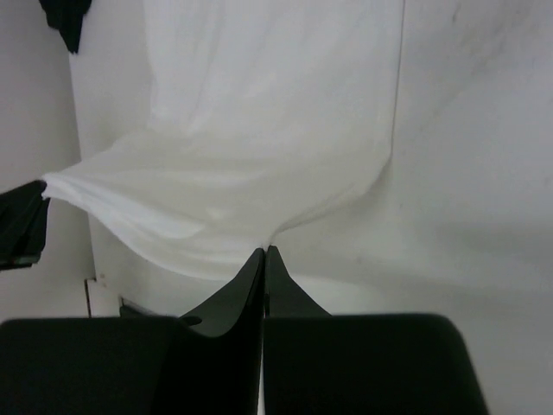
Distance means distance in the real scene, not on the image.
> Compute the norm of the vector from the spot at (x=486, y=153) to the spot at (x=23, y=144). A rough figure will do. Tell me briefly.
Just about 81 centimeters.
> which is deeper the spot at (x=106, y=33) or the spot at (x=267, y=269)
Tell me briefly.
the spot at (x=106, y=33)
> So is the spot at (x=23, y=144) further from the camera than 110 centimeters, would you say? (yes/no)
no
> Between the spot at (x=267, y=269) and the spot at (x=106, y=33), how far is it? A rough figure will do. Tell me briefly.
My estimate is 57 centimeters.
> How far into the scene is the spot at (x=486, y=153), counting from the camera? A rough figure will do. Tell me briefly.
Approximately 18 centimeters.
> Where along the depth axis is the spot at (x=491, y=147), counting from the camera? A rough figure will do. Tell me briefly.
Roughly 17 centimeters from the viewpoint.
